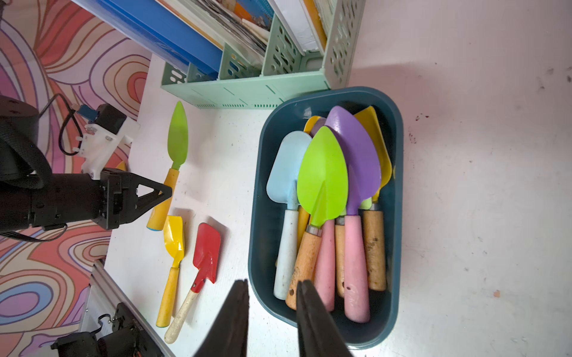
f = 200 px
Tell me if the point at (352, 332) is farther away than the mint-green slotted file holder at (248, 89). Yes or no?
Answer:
No.
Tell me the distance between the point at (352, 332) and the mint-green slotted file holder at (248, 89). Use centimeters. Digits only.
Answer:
30.5
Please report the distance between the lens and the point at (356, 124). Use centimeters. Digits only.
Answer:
21.5
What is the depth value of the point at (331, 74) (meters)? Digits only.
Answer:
0.231
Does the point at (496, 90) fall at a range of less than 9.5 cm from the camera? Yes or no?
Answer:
No.
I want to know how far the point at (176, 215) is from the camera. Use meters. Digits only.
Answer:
0.450
